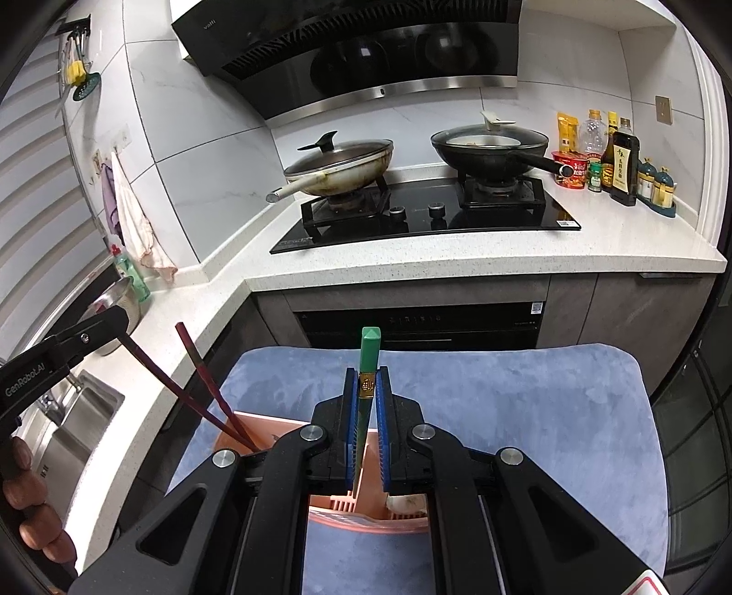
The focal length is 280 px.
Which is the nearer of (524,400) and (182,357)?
(524,400)

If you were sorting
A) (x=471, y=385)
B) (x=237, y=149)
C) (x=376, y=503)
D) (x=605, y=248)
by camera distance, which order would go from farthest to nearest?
(x=237, y=149) > (x=605, y=248) > (x=471, y=385) > (x=376, y=503)

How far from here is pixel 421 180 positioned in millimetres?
917

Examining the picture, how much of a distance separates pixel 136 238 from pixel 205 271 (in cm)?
23.0

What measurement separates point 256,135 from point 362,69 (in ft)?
1.477

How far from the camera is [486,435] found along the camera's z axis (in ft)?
0.957

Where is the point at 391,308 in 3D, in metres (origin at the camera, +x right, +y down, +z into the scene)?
(0.052, 0.001, 0.623)

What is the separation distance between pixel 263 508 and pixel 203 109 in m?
0.948

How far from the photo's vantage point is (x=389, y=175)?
95.4 cm

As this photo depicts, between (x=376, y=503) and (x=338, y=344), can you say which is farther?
(x=338, y=344)

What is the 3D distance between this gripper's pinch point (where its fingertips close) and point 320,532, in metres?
0.251

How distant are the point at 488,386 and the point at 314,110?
3.212 feet

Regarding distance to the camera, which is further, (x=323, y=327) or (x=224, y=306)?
(x=323, y=327)

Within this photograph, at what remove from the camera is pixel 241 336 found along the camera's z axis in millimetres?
629

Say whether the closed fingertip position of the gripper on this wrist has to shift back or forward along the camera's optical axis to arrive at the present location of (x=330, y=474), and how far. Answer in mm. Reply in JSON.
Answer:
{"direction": "back", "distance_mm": 66}

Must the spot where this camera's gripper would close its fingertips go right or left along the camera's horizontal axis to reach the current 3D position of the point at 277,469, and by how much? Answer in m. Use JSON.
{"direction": "left", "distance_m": 0.023}

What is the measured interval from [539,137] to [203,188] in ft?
2.999

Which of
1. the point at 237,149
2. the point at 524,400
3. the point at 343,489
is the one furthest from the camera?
the point at 237,149

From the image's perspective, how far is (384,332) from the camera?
26.65 inches

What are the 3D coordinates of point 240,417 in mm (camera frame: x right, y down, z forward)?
(-115, 99, 225)

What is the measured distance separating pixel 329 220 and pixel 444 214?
31.9 centimetres

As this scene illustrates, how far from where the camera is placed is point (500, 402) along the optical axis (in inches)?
12.57

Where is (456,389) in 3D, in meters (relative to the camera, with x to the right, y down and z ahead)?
(0.117, 0.108, 0.354)

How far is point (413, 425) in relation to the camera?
8.1 centimetres

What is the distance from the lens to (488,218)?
58.7 cm

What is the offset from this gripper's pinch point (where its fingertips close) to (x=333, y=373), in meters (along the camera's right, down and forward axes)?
(-0.054, 0.064, 0.296)

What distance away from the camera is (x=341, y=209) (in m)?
0.779
